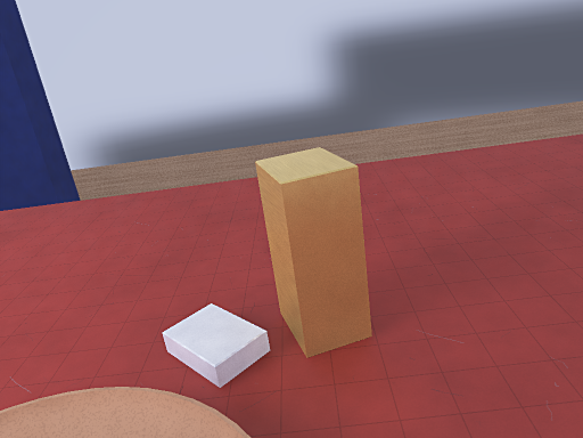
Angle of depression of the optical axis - 22°
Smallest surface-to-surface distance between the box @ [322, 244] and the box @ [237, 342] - 18 mm
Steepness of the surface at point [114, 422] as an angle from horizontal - 31°
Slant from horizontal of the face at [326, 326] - 90°
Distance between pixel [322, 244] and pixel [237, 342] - 79 mm
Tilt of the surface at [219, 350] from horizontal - 0°
